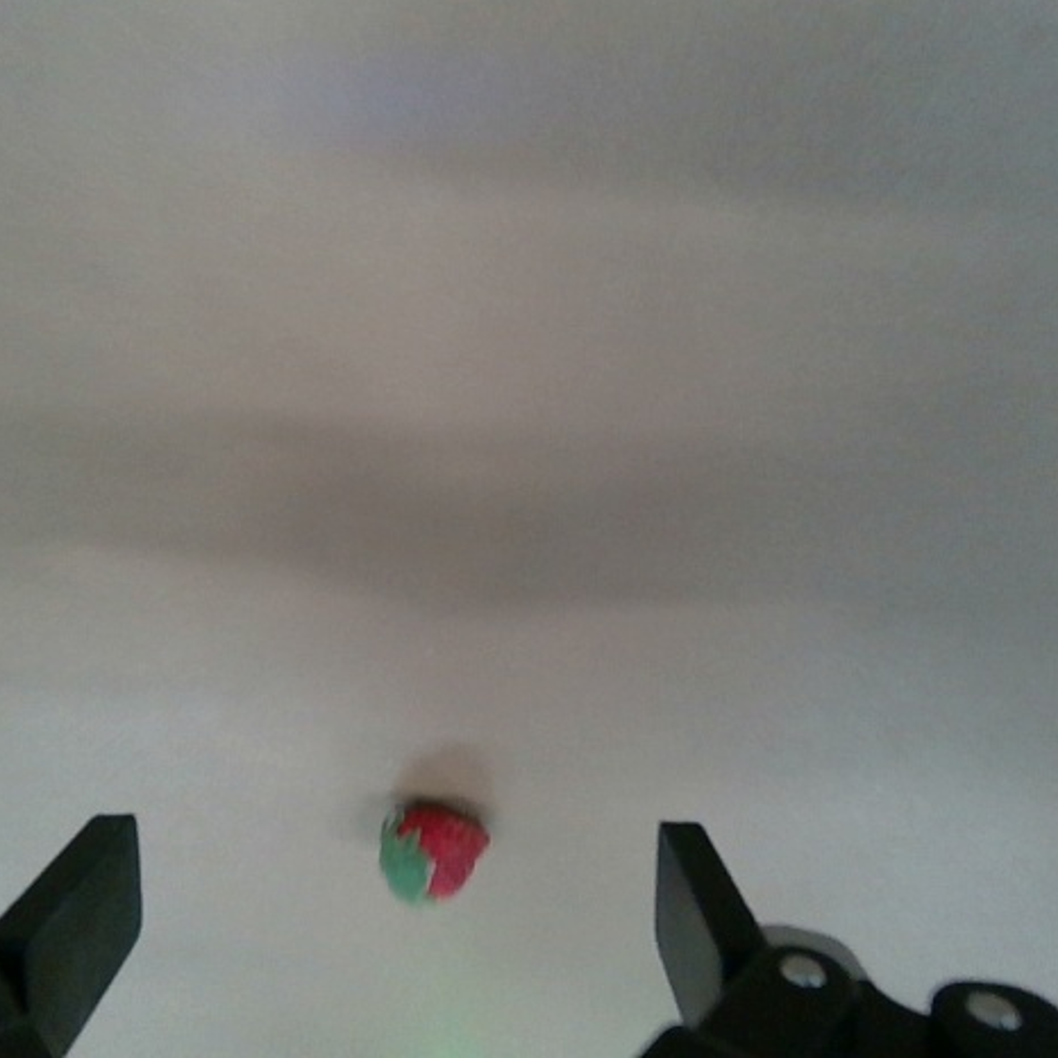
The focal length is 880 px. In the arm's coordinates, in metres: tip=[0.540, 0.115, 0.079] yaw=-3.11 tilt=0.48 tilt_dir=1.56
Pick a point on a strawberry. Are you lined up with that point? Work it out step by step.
Strawberry: pixel (434, 852)
Where the gripper would land: (427, 560)
Offset right in the picture ≈ 0.000 m
Offset up in the picture ≈ -0.104 m
Picture right, in the arm's axes = (cos(yaw), sin(yaw)) = (cos(-3.11), sin(-3.11)) = (-1.000, -0.032)
Picture up, in the arm's axes = (-sin(yaw), cos(yaw)) = (0.032, -1.000)
Move = offset right * picture right + offset up * picture up = 0.000 * (-1.000, -0.032) + (-0.104) * (0.032, -1.000) = (-0.003, 0.104) m
New position = tip + move = (0.540, 0.115) + (-0.003, 0.104) = (0.537, 0.219) m
Length of the move = sqrt((-0.003)^2 + 0.104^2) = 0.104 m
Lined up (within 0.02 m)? 0.104 >= 0.02, so no
